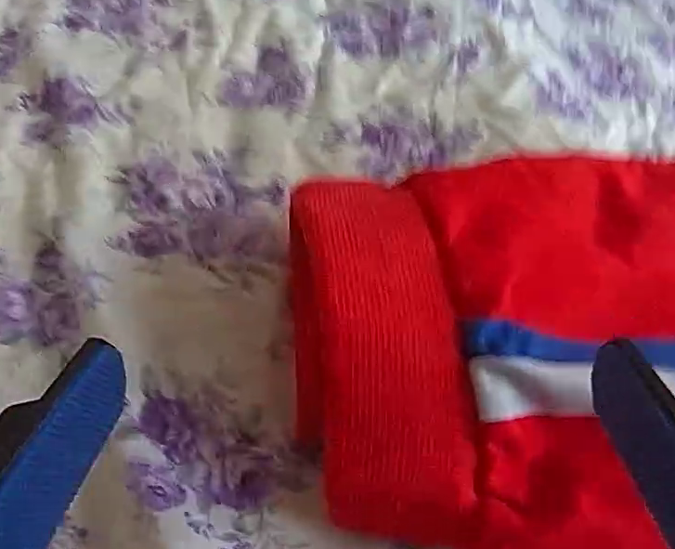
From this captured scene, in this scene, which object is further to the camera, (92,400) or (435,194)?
(435,194)

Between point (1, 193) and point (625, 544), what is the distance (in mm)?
237

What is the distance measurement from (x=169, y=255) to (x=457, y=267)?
9.9cm

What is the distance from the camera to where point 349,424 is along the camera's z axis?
131 mm

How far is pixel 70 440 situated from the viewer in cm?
9.1

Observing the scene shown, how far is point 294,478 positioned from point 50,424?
82 millimetres

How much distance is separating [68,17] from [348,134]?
18.0cm

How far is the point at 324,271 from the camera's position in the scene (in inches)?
5.69

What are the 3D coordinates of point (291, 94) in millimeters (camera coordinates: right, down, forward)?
(-22, -83, 256)

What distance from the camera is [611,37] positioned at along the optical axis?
0.358 m

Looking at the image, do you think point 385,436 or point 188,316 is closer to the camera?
point 385,436

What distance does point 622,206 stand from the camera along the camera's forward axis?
7.45 inches

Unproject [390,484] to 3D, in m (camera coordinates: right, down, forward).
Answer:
(0.012, 0.049, 0.127)

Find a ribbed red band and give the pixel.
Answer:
[382,366]

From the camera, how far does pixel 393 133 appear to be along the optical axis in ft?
0.817

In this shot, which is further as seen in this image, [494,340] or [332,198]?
[332,198]

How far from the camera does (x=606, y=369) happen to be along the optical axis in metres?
0.107

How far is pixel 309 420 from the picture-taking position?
155 millimetres
